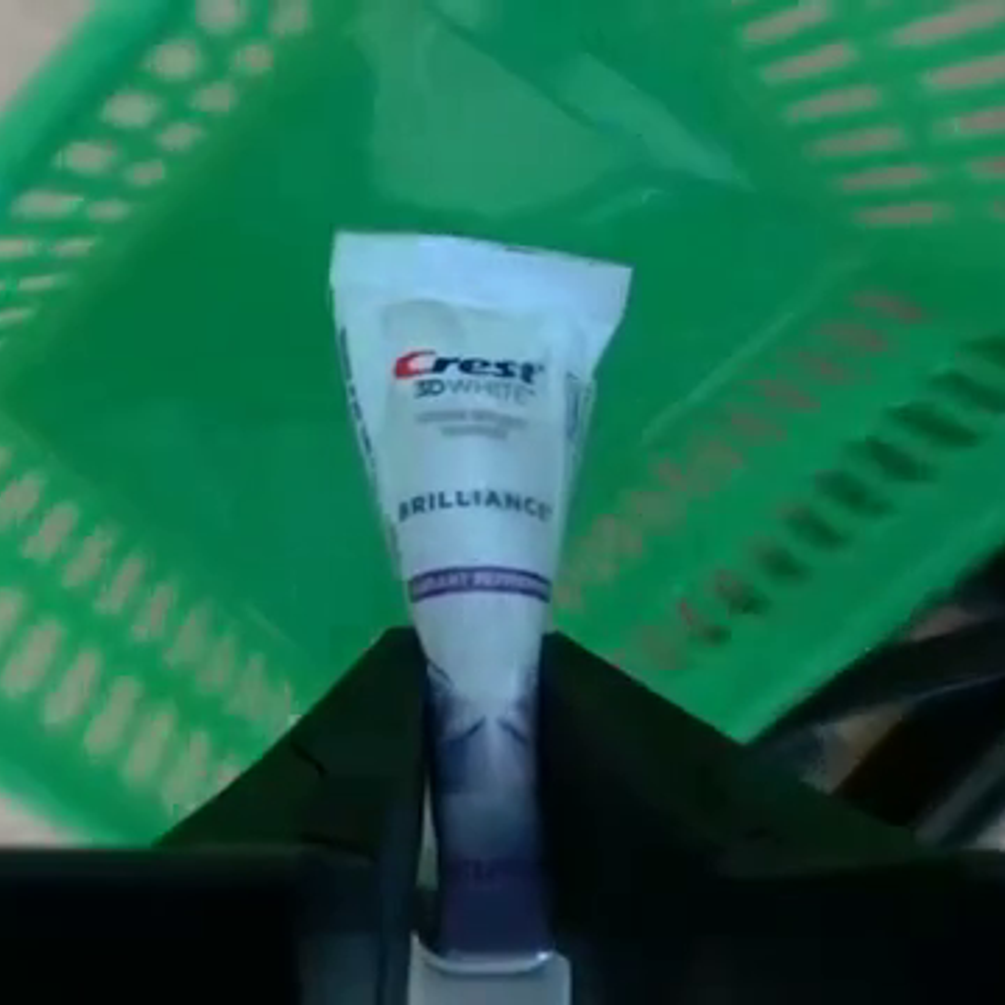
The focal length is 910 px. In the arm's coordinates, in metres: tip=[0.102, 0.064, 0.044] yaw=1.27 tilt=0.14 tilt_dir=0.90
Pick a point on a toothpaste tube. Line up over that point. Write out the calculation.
Toothpaste tube: at (478, 420)
Spot straight below the gripper: (467, 665)
Gap right in the image: about 0.000 m
Gap up in the image: about 0.030 m
Image right, in the arm's axes = (cos(yaw), sin(yaw)) = (cos(1.27), sin(1.27)) = (0.296, 0.955)
Image up, in the arm's axes = (-sin(yaw), cos(yaw)) = (-0.955, 0.296)
Move = gap right * image right + gap up * image up = 0.000 * (0.296, 0.955) + 0.030 * (-0.955, 0.296) = (-0.029, 0.009) m
Goal = tip + move = (0.102, 0.064) + (-0.029, 0.009) = (0.073, 0.073) m
Length of the move = sqrt((-0.029)^2 + 0.009^2) = 0.030 m
Lined up to begin with (within 0.02 m)? 0.030 >= 0.02, so no
